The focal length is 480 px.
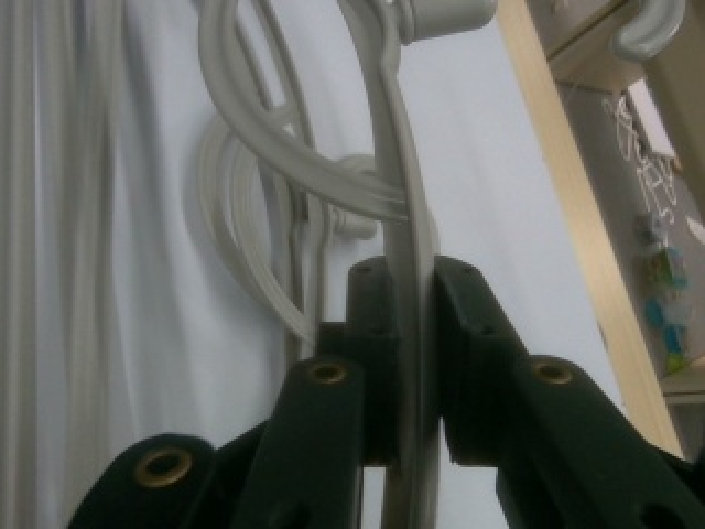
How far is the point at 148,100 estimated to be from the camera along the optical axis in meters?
0.23

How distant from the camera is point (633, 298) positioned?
65.64 inches

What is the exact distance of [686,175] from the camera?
1397 mm

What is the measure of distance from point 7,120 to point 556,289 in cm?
33.2

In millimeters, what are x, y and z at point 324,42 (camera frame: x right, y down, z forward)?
(-17, -136, 294)

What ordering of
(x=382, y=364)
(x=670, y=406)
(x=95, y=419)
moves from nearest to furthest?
(x=382, y=364) < (x=95, y=419) < (x=670, y=406)

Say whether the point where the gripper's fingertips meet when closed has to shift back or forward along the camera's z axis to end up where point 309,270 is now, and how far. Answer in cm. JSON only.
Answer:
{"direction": "forward", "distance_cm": 12.3}

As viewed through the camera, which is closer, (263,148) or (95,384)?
(263,148)

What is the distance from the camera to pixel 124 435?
182mm

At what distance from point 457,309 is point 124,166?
0.18 meters

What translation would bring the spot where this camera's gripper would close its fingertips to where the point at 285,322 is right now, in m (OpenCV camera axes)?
(-0.042, 0.018, 0.104)

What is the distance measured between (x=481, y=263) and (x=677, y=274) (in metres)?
1.82

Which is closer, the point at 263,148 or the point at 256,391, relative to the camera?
the point at 263,148

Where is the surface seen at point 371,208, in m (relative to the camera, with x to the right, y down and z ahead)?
(0.004, -0.011, 0.097)

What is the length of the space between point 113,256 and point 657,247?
200.7 cm

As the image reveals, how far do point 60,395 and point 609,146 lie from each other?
2126mm

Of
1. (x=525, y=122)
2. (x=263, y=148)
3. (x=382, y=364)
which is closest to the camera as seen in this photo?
(x=382, y=364)

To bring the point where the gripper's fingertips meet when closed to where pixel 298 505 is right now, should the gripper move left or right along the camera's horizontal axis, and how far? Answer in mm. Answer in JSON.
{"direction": "left", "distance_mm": 17}

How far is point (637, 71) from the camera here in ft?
6.22

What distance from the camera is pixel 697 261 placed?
2003 millimetres

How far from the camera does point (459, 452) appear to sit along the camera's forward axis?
0.268 ft

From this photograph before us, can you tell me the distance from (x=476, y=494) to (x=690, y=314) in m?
2.02

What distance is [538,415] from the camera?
0.200ft

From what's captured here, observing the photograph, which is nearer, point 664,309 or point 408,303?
point 408,303

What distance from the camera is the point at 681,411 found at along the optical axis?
1.55 meters

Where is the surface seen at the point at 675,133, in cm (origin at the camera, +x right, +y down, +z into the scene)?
(97.4, -39.6, 141.1)

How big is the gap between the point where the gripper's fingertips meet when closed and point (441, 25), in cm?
7.4
